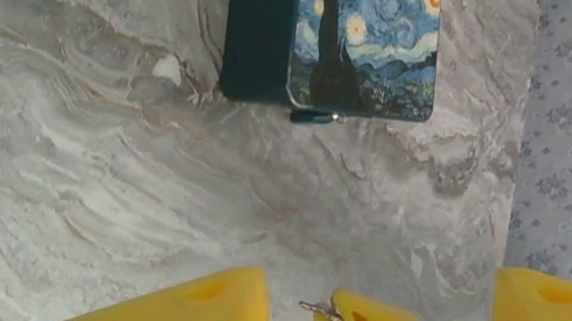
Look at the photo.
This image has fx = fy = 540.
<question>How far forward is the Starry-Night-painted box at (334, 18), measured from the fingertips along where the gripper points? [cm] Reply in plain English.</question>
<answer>28.7 cm along the approach axis.</answer>
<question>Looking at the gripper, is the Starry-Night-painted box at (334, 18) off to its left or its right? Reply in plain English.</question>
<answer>Should be left.</answer>
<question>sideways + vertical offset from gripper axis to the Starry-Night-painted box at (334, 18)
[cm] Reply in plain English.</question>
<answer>You'd move 2.7 cm left and 4.5 cm down.</answer>
